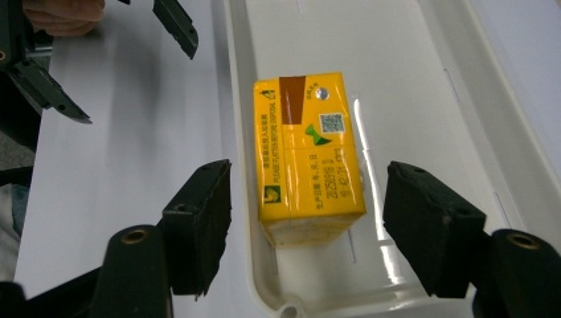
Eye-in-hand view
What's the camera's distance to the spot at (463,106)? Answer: It's roughly 24.9 cm from the lens.
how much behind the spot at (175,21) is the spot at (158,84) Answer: The spot at (158,84) is farther by 7.0 cm.
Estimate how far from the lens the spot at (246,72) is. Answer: Roughly 24.7 cm.
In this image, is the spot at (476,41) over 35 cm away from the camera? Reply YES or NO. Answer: NO
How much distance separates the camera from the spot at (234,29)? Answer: I'd say 23.9 cm.
